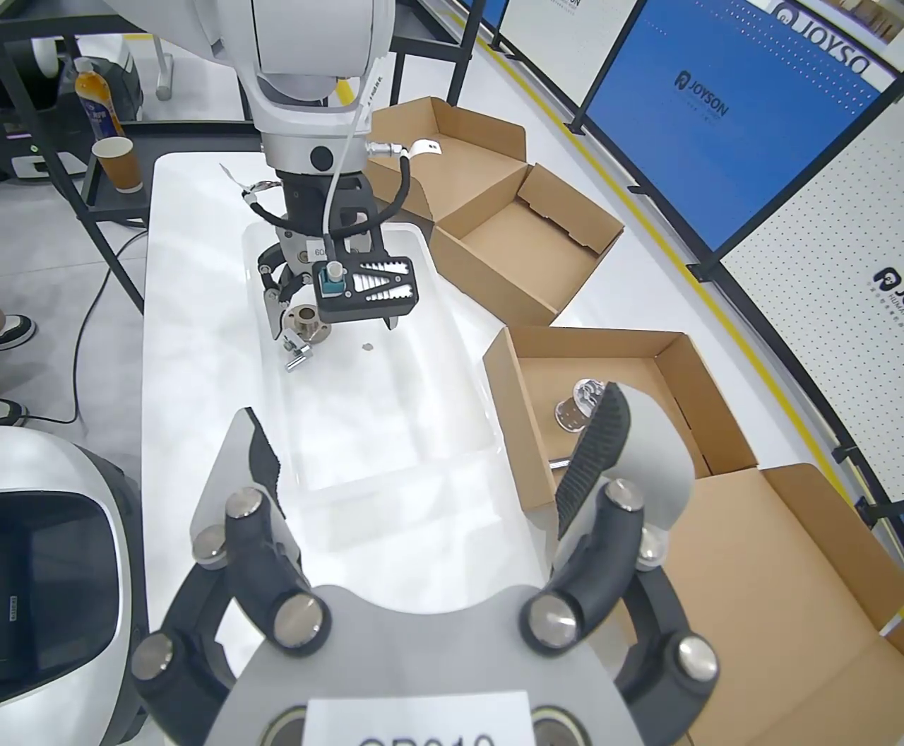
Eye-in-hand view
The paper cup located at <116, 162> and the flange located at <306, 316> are 27 in apart.
